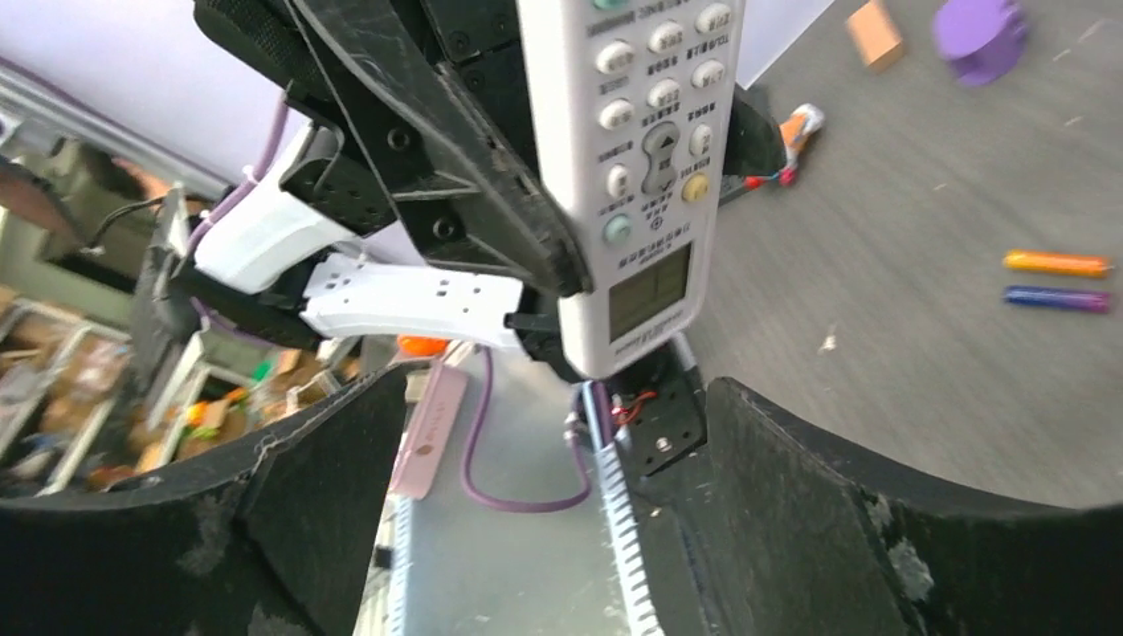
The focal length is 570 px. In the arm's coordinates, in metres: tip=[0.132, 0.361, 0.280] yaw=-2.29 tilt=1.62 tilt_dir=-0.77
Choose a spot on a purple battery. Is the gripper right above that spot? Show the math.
Purple battery: at (1034, 297)
Spot straight below the gripper: (965, 603)
Error right in the picture ≈ 0.100 m
Error up in the picture ≈ 0.129 m
Picture right, in the arm's axes = (cos(yaw), sin(yaw)) = (cos(-2.29), sin(-2.29)) = (-0.659, -0.752)
Picture up, in the arm's axes = (-sin(yaw), cos(yaw)) = (0.752, -0.659)
Move = error right * picture right + error up * picture up = 0.100 * (-0.659, -0.752) + 0.129 * (0.752, -0.659) = (0.031, -0.160) m
Target = tip + move = (0.132, 0.361) + (0.031, -0.160) = (0.163, 0.201) m
Length of the move = sqrt(0.031^2 + (-0.160)^2) = 0.163 m
Lined up (within 0.02 m)? 0.163 >= 0.02, so no
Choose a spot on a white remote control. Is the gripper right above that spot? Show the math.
White remote control: at (629, 58)
Spot straight below the gripper: (965, 603)
Error right in the picture ≈ 0.068 m, ignoring height (the point only appears left of the landing spot because of the viewpoint)
Error up in the picture ≈ 0.017 m
Picture right, in the arm's axes = (cos(yaw), sin(yaw)) = (cos(-2.29), sin(-2.29)) = (-0.659, -0.752)
Picture up, in the arm's axes = (-sin(yaw), cos(yaw)) = (0.752, -0.659)
Move = error right * picture right + error up * picture up = 0.068 * (-0.659, -0.752) + 0.017 * (0.752, -0.659) = (-0.032, -0.062) m
Target = tip + move = (0.132, 0.361) + (-0.032, -0.062) = (0.100, 0.299) m
Length of the move = sqrt((-0.032)^2 + (-0.062)^2) = 0.070 m
Lined up (within 0.02 m)? 0.070 >= 0.02, so no
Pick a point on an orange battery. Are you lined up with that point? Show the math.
Orange battery: at (1030, 261)
Spot straight below the gripper: (965, 603)
Error right in the picture ≈ 0.109 m
Error up in the picture ≈ 0.149 m
Picture right, in the arm's axes = (cos(yaw), sin(yaw)) = (cos(-2.29), sin(-2.29)) = (-0.659, -0.752)
Picture up, in the arm's axes = (-sin(yaw), cos(yaw)) = (0.752, -0.659)
Move = error right * picture right + error up * picture up = 0.109 * (-0.659, -0.752) + 0.149 * (0.752, -0.659) = (0.040, -0.180) m
Target = tip + move = (0.132, 0.361) + (0.040, -0.180) = (0.172, 0.181) m
Length of the move = sqrt(0.040^2 + (-0.180)^2) = 0.184 m
Lined up (within 0.02 m)? 0.184 >= 0.02, so no
